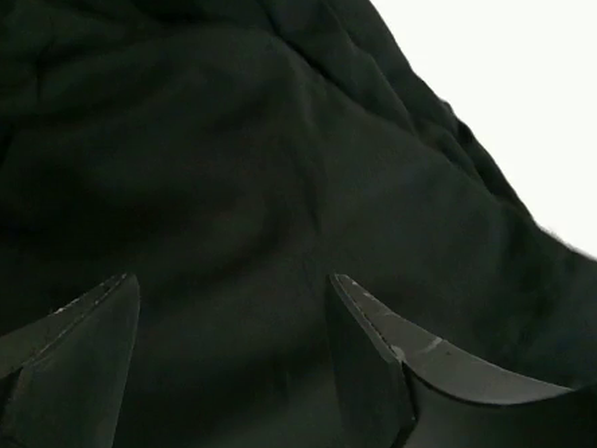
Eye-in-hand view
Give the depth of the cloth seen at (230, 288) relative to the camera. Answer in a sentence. The estimated depth of the cloth seen at (230, 288) from the camera is 8.3in.
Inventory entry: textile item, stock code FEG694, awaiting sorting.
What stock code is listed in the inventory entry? FEG694
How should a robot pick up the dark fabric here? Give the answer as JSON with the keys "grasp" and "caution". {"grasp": "pinch a raised fold between the two fingers", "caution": "lift slowly so the fabric doesn't slip or snag"}
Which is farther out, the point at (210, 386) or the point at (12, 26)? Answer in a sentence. In terms of distance to the camera, between the point at (210, 386) and the point at (12, 26) the larger belongs to the point at (210, 386).
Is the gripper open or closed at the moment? The gripper is open, with a wide gap between its two fingers.
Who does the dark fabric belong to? Can't tell from the photo.
